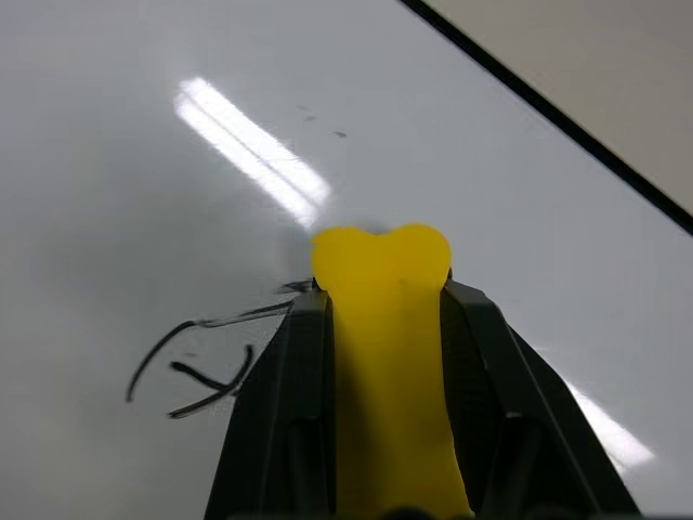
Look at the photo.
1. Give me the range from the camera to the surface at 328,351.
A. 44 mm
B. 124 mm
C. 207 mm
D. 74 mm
D.
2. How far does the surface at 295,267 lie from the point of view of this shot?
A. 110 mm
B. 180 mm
A.
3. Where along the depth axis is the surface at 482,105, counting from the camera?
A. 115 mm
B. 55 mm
A.
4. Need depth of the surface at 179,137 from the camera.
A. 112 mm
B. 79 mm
A.
